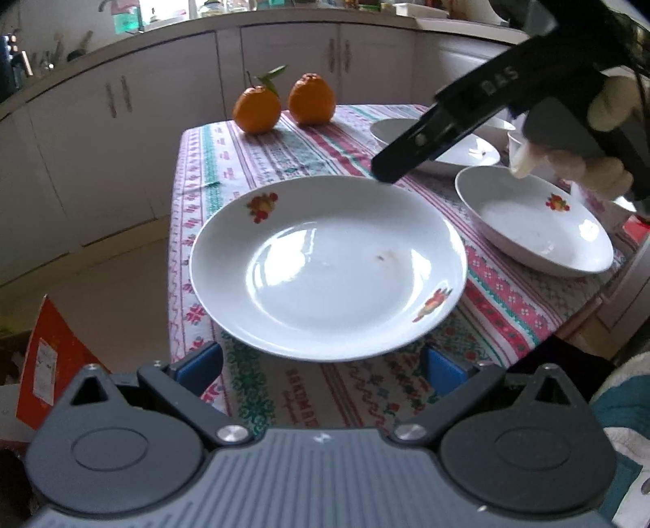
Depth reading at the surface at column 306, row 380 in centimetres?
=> Its depth is about 15.4cm.
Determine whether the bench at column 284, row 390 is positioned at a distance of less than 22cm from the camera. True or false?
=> True
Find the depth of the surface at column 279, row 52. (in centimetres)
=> I'd estimate 87.4cm.
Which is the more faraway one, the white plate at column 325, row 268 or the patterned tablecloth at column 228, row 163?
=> It would be the patterned tablecloth.
